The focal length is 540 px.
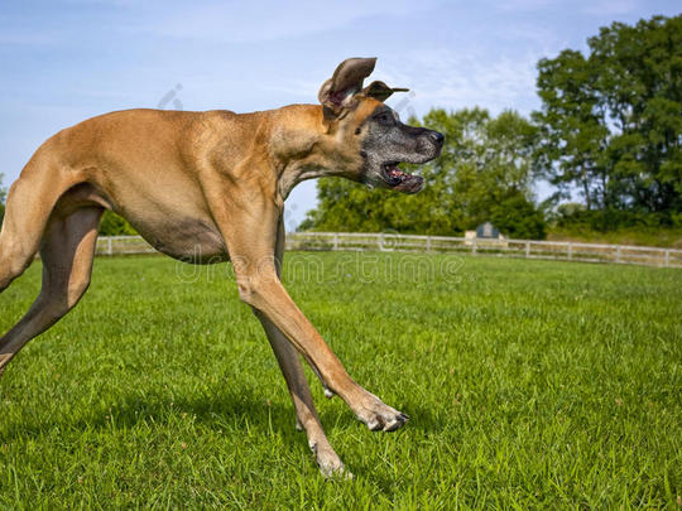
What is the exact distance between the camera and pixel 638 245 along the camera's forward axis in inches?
1591

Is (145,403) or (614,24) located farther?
(614,24)

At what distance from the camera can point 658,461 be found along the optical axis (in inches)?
114

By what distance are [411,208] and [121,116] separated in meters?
40.6

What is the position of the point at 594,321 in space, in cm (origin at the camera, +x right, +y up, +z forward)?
(329, -85, 710)

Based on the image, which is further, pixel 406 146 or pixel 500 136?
pixel 500 136

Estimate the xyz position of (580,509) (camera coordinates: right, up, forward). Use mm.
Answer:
(1115, -1184, 2548)

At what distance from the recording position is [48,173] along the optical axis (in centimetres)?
309

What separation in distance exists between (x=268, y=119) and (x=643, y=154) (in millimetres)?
47640

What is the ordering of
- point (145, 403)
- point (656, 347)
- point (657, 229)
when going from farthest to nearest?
point (657, 229) > point (656, 347) > point (145, 403)

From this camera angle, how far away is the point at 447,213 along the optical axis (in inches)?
1848

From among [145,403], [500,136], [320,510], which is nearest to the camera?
[320,510]

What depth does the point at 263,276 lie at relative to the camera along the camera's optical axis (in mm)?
2600

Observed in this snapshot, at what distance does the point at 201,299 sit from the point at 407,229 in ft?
122

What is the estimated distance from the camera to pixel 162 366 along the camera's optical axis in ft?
15.9

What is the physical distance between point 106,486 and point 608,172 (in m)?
49.4

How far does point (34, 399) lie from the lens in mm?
3953

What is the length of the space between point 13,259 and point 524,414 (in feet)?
11.1

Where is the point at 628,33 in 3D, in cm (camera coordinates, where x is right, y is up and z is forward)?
(2295, 1777, 4379)

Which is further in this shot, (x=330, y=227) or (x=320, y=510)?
(x=330, y=227)

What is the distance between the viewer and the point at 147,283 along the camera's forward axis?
11666 millimetres

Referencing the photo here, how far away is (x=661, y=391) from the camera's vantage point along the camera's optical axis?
4204mm

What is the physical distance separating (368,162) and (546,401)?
2314mm
